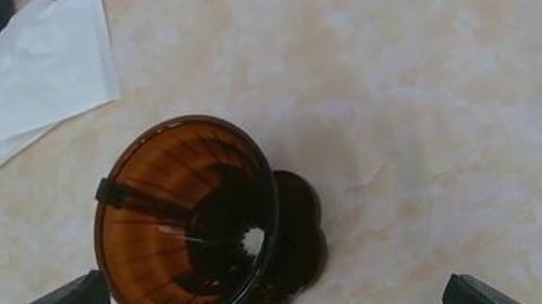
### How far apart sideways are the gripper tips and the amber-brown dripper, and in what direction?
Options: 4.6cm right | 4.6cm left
4.6cm left

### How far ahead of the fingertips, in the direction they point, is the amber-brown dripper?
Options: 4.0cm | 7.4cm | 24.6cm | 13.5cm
13.5cm

